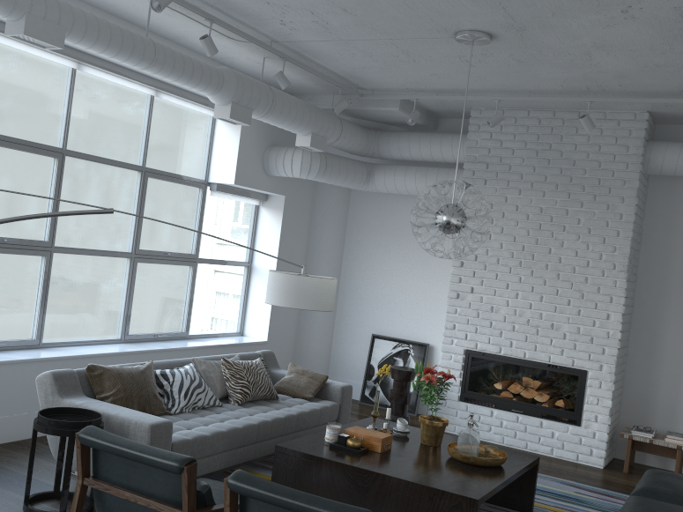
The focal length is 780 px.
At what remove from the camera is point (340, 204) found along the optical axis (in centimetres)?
893

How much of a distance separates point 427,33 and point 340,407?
3049 millimetres

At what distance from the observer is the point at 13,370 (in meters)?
5.53

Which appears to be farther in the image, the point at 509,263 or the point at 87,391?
the point at 509,263

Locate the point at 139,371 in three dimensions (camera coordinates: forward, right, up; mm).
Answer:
(5218, -1350, -772)

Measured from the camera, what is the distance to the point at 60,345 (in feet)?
20.7

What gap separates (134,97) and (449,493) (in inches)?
929

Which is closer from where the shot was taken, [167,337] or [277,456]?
[277,456]

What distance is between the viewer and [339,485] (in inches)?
181

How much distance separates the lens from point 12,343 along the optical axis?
19.3ft

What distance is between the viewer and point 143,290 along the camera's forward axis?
26476mm

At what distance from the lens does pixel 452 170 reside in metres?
8.01

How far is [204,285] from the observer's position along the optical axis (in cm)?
4220

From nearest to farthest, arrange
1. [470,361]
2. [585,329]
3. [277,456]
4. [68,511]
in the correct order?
[68,511] → [277,456] → [585,329] → [470,361]

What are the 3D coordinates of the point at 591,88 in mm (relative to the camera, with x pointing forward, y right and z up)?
(6442, 2059, 1378)

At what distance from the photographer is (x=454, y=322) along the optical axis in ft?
25.4

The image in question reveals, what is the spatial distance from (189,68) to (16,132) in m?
17.8

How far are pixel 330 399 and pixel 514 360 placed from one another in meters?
1.98

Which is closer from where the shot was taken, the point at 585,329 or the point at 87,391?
the point at 87,391

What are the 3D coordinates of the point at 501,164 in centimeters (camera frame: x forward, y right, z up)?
(760, 155, 89)

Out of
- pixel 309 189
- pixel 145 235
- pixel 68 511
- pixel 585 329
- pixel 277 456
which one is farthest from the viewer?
pixel 145 235

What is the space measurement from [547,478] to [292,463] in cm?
261

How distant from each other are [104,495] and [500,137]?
5.31 metres
